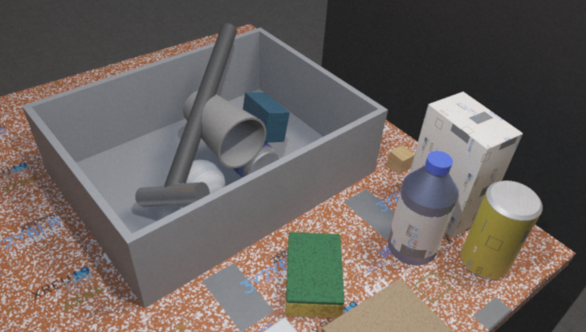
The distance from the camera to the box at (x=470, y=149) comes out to 0.63 m.
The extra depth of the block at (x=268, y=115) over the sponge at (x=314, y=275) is 0.11 m.
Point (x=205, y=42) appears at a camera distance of 1.09 m.
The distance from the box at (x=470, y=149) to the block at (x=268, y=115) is 0.28 m.
